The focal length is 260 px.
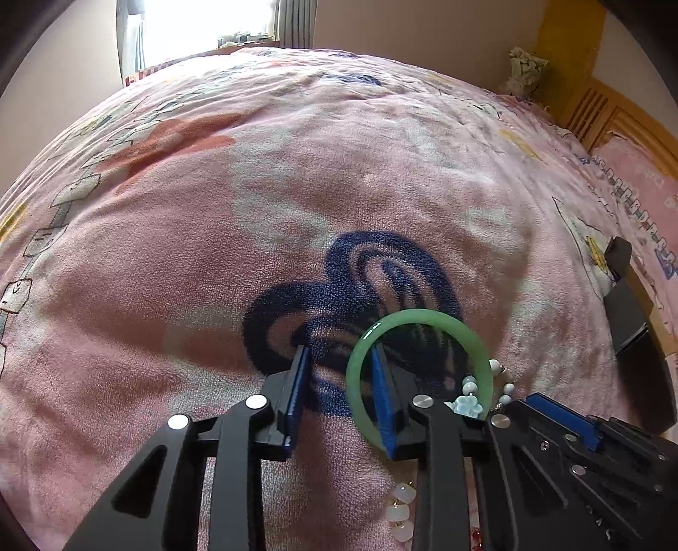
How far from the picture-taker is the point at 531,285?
0.489ft

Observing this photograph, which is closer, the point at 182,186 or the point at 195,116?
the point at 182,186

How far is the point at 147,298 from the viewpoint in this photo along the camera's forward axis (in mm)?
108

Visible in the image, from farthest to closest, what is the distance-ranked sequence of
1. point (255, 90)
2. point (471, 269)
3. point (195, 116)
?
1. point (255, 90)
2. point (195, 116)
3. point (471, 269)

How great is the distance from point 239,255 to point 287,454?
0.326 feet

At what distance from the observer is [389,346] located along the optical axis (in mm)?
121

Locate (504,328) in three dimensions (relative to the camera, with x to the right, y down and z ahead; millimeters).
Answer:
(102, 22, 135)

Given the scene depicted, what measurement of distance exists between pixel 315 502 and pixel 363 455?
0.03 meters

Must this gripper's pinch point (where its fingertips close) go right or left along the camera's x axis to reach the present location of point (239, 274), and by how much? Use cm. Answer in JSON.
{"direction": "left", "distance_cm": 4.8}

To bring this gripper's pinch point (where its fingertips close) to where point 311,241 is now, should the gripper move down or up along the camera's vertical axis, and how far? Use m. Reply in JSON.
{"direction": "up", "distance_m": 0.062}

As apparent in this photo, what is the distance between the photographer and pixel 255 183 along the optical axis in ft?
0.52

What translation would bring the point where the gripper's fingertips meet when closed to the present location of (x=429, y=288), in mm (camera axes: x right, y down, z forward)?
(50, -37, 5)

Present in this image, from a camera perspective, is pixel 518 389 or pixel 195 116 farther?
pixel 195 116

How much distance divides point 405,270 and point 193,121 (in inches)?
10.89

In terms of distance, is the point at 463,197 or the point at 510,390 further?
the point at 463,197

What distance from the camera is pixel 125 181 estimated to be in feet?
0.52

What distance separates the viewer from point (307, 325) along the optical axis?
0.12 metres

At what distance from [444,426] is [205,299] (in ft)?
0.37

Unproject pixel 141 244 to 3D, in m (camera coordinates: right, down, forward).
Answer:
(-0.117, -0.028, 0.121)

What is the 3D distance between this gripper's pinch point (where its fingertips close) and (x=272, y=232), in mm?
77

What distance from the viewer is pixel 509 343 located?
0.13 meters

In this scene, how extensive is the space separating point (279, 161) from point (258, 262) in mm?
93

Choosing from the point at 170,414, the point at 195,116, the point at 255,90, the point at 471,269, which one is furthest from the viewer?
the point at 255,90

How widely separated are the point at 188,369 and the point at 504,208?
0.25 m

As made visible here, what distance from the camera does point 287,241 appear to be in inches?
5.40

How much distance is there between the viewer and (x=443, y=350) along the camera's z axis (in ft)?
0.40

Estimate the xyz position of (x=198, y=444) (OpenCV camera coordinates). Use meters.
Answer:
(-0.043, 0.047, 0.062)
